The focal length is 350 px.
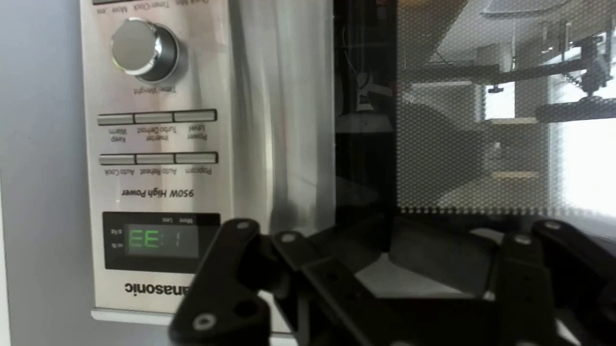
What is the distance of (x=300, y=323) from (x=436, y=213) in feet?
0.279

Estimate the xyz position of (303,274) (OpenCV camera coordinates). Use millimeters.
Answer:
(-2, 29, 100)

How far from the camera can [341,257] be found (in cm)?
12.4

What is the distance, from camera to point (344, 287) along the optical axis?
0.091 meters

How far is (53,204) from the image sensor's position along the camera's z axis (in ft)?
0.689

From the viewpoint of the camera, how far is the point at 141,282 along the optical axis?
0.185 m

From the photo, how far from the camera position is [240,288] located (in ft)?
0.311

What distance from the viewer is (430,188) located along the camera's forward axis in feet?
0.531

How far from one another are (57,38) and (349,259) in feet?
0.727

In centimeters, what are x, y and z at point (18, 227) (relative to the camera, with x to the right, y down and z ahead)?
(-15.9, 2.9, 19.2)

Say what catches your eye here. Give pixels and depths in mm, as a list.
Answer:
- knob (144, 50): 162 mm

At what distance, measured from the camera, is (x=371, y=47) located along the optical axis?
164 mm

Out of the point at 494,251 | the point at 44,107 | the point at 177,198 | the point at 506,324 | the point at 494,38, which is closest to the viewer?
the point at 506,324

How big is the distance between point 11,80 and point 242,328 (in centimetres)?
19.9

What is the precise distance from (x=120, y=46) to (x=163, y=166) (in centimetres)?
5.9

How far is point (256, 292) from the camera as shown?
0.094m

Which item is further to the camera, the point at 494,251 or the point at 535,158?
the point at 535,158

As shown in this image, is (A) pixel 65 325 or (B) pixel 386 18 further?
(A) pixel 65 325
